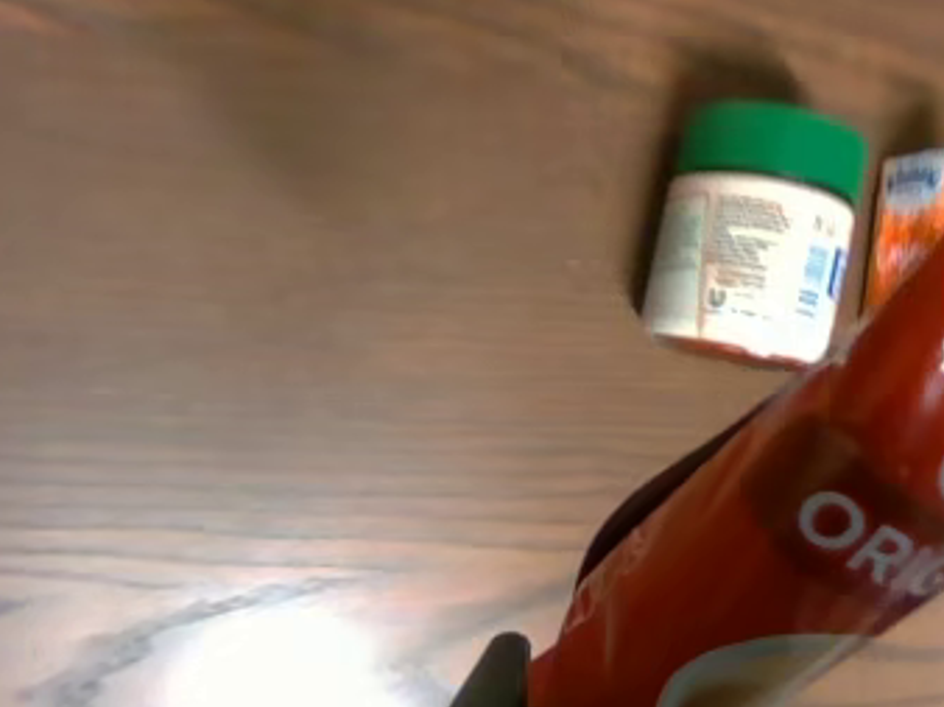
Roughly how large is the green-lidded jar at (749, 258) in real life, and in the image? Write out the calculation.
Real size: about 8.2 cm
Edges: (731, 349), (781, 106)
Size in pixels = sqrt((781 - 731)^2 + (349 - 106)^2) = 248 px
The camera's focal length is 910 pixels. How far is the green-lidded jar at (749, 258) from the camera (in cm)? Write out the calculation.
Distance = focal length * real size / size in pixels = 910 * 8.2 / 248 = 30.1 cm
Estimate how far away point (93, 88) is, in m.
0.285
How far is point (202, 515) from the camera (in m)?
0.305
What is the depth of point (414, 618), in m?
0.331
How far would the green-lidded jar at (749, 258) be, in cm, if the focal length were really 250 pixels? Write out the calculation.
Distance = focal length * real size / size in pixels = 250 * 8.2 / 248 = 8.3 cm
